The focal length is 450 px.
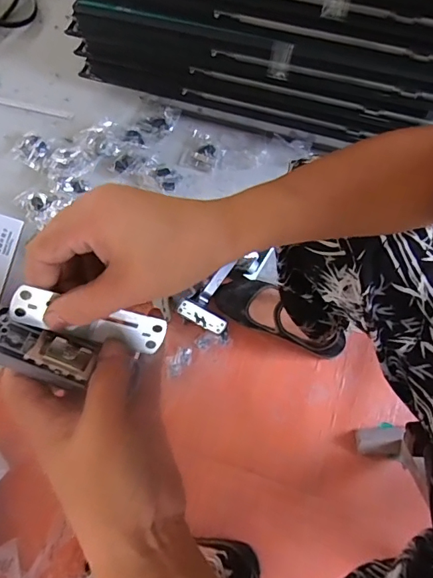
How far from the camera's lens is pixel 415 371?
1.463 feet

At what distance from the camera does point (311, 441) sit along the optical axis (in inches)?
31.81

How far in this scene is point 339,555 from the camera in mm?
748

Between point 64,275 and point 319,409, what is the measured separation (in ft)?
2.082

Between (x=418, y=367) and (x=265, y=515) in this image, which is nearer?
(x=418, y=367)

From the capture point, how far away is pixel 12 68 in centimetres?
118.9

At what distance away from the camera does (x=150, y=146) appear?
1.067 meters

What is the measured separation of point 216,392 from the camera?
827 mm

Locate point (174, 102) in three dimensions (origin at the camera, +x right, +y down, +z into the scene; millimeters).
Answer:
(-103, -469, 1062)

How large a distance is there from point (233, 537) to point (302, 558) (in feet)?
0.358

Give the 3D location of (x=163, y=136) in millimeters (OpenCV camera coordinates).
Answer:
(-131, -386, 1078)

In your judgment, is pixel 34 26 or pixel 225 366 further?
pixel 34 26

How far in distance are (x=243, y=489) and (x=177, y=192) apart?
0.626 meters

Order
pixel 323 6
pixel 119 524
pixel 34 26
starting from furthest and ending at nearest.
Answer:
pixel 34 26, pixel 323 6, pixel 119 524

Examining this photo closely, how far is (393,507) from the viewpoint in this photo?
0.780 metres

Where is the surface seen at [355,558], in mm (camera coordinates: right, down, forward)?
(217, 403, 747)

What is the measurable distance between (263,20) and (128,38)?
1.025 ft

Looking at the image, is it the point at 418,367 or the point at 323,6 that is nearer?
the point at 418,367

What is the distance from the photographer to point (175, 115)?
107.4cm

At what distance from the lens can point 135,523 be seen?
0.824 ft

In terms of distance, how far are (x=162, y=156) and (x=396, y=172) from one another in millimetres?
824

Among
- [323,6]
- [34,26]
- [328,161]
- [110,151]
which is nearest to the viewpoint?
[328,161]

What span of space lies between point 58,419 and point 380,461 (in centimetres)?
67.5
